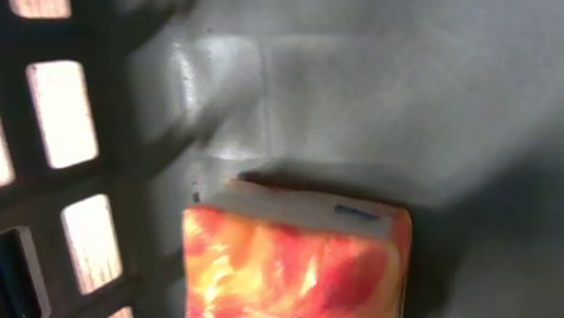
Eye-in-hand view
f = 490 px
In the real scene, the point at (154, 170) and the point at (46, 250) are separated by 0.04 m, point to point.
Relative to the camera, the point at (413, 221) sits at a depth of 0.13 m.
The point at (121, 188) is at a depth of 0.15 m.
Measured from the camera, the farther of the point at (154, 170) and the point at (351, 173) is the point at (154, 170).
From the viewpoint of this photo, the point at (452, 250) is 0.12 m away.
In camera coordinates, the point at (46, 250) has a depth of 0.13 m.
